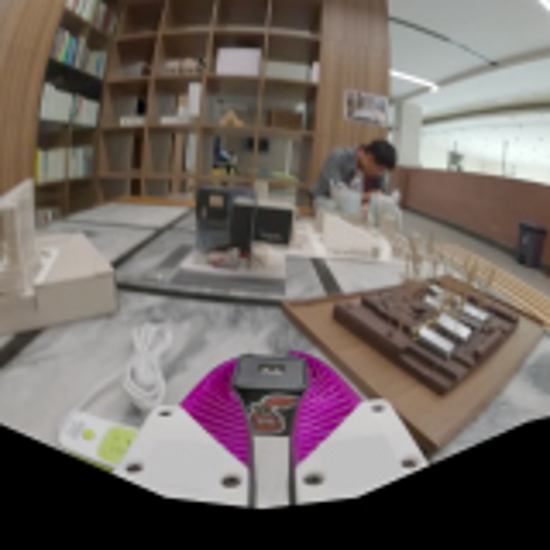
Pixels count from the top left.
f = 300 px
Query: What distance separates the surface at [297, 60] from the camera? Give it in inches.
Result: approx. 113.9 in
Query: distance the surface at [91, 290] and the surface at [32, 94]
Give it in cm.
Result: approx. 202.6 cm
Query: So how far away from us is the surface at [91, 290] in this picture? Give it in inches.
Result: approx. 19.1 in
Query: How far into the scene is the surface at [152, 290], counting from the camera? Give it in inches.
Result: approx. 26.0 in
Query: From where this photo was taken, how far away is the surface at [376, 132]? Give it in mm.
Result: approx. 2616 mm
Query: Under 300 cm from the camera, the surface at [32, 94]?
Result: yes
